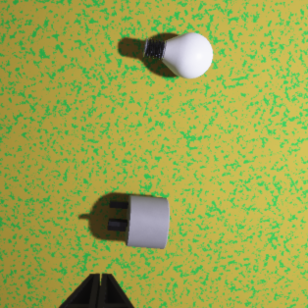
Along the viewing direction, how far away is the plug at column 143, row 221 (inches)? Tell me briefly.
About 12.3 inches from the camera.

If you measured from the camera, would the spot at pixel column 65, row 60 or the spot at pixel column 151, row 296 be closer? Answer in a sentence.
That's the spot at pixel column 65, row 60.

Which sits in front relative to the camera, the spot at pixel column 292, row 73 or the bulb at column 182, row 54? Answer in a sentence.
The bulb at column 182, row 54 is the nearer one.

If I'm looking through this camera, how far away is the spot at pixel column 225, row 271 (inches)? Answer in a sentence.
Its depth is about 14.7 inches.

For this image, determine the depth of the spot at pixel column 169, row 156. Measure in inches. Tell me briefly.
About 13.6 inches.

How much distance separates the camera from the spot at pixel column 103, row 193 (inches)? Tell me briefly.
About 13.6 inches.

